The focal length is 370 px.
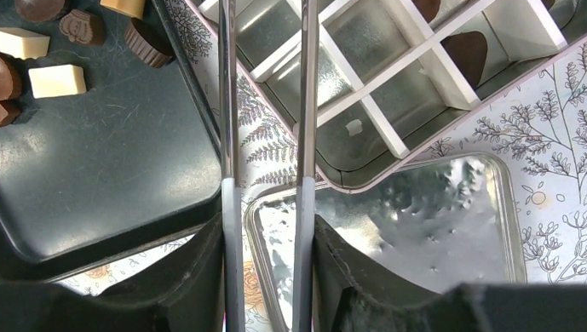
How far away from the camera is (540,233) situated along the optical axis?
26.8 centimetres

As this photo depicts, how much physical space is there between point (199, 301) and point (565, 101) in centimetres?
26.9

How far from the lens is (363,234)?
0.905ft

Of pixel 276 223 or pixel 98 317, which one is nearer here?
pixel 98 317

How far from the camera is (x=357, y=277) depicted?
8.2 cm

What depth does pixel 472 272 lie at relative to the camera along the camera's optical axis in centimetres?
27.5

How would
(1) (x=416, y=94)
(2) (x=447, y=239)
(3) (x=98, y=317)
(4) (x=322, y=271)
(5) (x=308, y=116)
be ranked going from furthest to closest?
(2) (x=447, y=239), (1) (x=416, y=94), (5) (x=308, y=116), (4) (x=322, y=271), (3) (x=98, y=317)

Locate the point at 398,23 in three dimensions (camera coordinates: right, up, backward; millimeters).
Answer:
(63, 86, -228)

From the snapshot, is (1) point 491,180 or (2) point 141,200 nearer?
(1) point 491,180

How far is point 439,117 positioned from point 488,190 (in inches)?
2.64

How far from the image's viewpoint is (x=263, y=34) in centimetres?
25.3

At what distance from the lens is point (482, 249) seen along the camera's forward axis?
27.1cm

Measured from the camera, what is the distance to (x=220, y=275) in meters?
0.105

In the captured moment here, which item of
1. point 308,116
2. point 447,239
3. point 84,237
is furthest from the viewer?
point 84,237

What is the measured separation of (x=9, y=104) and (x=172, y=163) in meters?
0.137

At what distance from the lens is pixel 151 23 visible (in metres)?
0.253

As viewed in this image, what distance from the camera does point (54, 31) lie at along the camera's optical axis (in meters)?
0.265

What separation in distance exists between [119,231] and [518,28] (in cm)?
31.1

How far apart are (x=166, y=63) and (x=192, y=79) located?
0.037 metres

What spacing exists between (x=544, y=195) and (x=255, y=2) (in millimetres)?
238

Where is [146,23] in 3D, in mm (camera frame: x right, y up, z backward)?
(-103, 99, -252)

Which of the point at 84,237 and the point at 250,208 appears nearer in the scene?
the point at 250,208

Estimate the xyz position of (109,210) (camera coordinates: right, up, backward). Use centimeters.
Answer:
(-15.2, -3.7, -29.4)
